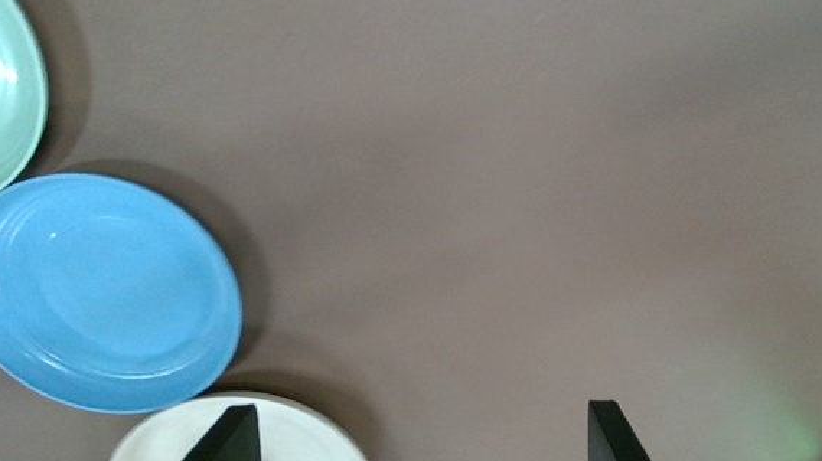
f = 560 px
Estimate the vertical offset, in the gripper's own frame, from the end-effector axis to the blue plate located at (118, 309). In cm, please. It's 4.8 cm down in the gripper's frame.
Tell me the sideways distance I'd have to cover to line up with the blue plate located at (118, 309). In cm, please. Close to 25.3 cm left.
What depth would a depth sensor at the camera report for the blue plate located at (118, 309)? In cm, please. I'd say 43.1 cm.
